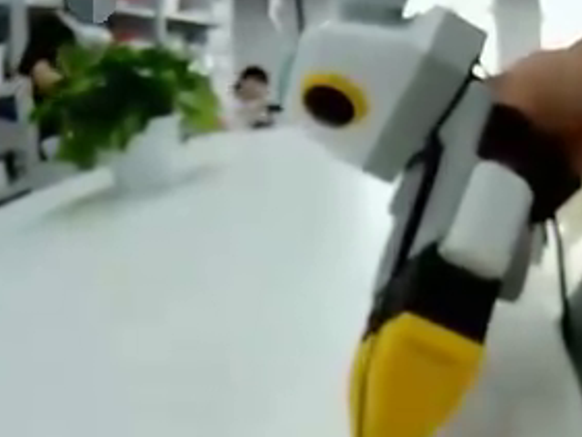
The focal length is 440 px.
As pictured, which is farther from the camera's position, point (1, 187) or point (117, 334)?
point (1, 187)

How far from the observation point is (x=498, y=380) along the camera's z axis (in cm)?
18.5

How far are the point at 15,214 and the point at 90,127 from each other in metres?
0.32

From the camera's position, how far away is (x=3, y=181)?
218.9cm

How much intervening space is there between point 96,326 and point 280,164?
617 mm

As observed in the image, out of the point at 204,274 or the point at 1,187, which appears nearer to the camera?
the point at 204,274

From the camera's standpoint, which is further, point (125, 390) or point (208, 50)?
point (208, 50)

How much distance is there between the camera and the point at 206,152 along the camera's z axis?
1270mm

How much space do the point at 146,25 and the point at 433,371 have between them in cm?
386.8

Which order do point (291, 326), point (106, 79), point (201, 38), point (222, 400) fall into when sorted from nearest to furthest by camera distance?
point (222, 400) < point (291, 326) < point (106, 79) < point (201, 38)

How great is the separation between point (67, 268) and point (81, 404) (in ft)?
0.85

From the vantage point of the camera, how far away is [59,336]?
28.1cm

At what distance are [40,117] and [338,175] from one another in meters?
0.54

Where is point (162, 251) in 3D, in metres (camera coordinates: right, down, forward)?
(-0.129, 0.030, 0.429)

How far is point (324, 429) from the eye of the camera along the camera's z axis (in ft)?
0.56

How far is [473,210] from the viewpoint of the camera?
13.0 cm

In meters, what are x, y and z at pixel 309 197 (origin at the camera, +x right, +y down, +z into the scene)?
(0.024, -0.027, 0.567)

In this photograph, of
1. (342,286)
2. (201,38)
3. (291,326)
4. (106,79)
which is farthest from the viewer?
(201,38)

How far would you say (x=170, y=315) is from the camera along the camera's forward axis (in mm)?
292

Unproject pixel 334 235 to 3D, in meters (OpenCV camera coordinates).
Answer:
(0.041, 0.015, 0.412)

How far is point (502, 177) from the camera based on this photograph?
132 mm

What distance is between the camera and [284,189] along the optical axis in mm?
632

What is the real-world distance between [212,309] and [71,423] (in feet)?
0.42
